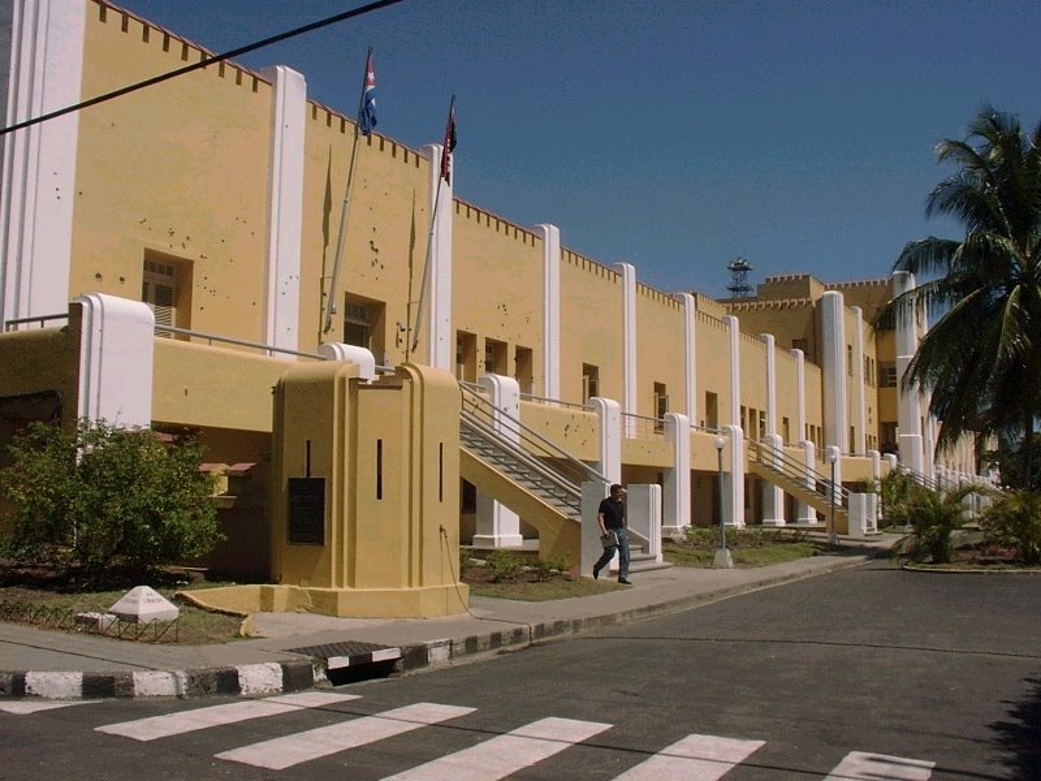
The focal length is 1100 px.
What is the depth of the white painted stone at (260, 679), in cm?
964.8
